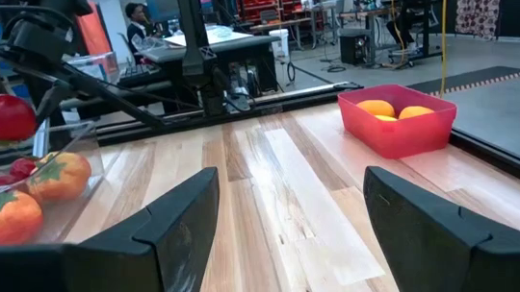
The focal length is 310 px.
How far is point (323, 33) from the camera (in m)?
5.35
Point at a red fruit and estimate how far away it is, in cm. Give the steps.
Position in the image: (1, 117)
Endpoints: (1, 94), (1, 140)
Apparent span = 140 - 94 = 46 px
True span ≈ 5.8 cm
Depth = focal length × true span / apparent span = 310 × 5.8 / 46 = 39.1 cm
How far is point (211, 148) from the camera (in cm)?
62.9
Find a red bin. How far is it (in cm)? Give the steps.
Position in the image: (409, 136)
Endpoints: (347, 130), (456, 108)
Apparent span = √((456 - 347)² + (130 - 108)²) = 111 px
True span ≈ 18.4 cm
Depth = focal length × true span / apparent span = 310 × 18.4 / 111 = 51.4 cm
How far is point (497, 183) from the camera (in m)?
0.39
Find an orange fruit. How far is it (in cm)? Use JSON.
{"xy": [377, 107], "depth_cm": 57.4}
